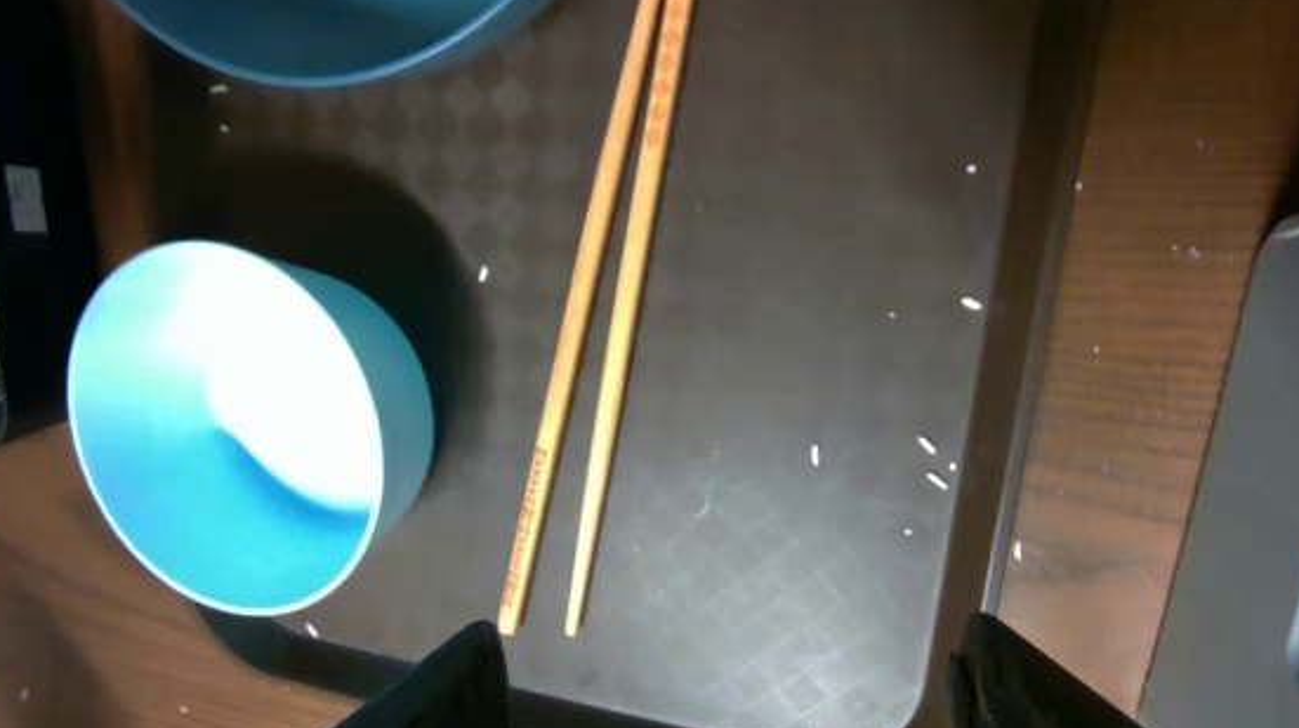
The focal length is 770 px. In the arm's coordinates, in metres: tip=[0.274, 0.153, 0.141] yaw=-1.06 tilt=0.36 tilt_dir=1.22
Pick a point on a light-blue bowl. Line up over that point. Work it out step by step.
Light-blue bowl: at (255, 425)
Spot straight below the gripper: (832, 445)
Gap right in the image ≈ -0.216 m
Gap up in the image ≈ -0.005 m, ignoring height (the point only appears above the landing spot because of the viewpoint)
Image right, in the arm's axes = (cos(yaw), sin(yaw)) = (cos(-1.06), sin(-1.06)) = (0.489, -0.872)
Image up, in the arm's axes = (-sin(yaw), cos(yaw)) = (0.872, 0.489)
Move = gap right × image right + gap up × image up = -0.216 × (0.489, -0.872) + (-0.005) × (0.872, 0.489) = (-0.110, 0.186) m
Goal = tip + move = (0.274, 0.153) + (-0.110, 0.186) = (0.164, 0.339) m
Length of the move = √((-0.110)² + 0.186²) = 0.216 m
Already lined up (within 0.02 m)? 0.216 ≥ 0.02, so no
